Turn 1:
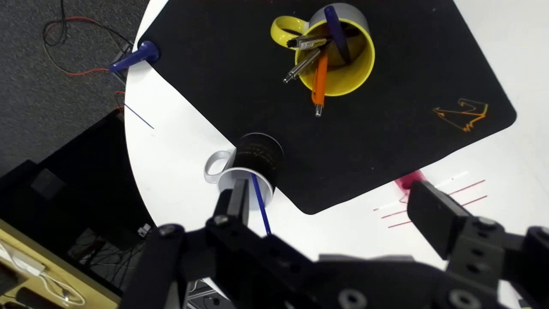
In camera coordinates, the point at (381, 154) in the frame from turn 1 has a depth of 491 millimeters.
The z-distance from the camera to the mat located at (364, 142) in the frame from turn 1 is 485 millimeters.
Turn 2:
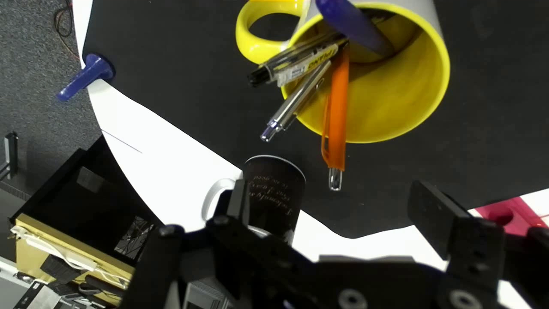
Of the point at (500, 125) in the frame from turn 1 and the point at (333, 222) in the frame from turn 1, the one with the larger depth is the point at (333, 222) in the frame from turn 1.
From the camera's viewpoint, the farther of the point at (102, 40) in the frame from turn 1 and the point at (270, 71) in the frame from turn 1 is the point at (102, 40) in the frame from turn 1.
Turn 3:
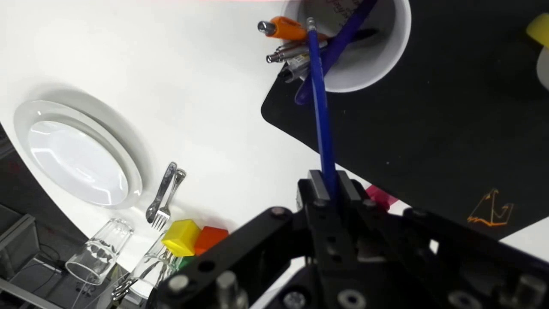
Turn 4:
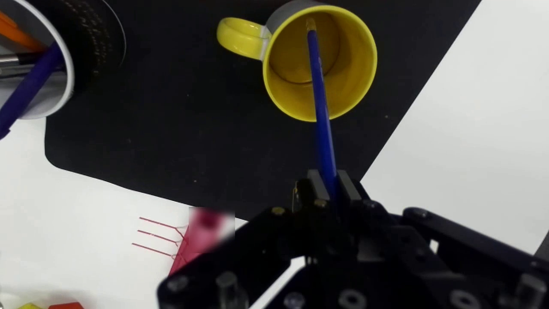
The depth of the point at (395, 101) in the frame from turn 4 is 341 millimeters.
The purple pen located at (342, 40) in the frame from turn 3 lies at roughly 243 millimeters from the camera.
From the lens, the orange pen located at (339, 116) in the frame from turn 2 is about 179 millimeters away.
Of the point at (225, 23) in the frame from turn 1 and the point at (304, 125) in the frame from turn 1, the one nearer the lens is the point at (225, 23) in the frame from turn 1.
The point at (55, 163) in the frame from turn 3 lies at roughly 548 millimeters from the camera.
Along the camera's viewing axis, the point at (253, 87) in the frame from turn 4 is 328 millimeters out.
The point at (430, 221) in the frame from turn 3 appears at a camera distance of 116 millimeters.
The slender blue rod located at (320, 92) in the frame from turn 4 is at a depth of 195 millimeters.
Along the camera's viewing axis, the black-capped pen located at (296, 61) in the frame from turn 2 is 154 millimeters out.
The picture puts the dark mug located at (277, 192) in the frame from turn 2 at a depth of 343 millimeters.
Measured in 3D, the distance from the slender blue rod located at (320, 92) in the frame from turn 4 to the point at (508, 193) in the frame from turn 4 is 376 millimeters.
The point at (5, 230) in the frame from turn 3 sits 2573 millimeters from the camera.
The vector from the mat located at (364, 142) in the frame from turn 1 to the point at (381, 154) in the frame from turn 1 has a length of 35 millimeters.
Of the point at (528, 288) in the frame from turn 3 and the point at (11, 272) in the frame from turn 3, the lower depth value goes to the point at (528, 288) in the frame from turn 3.
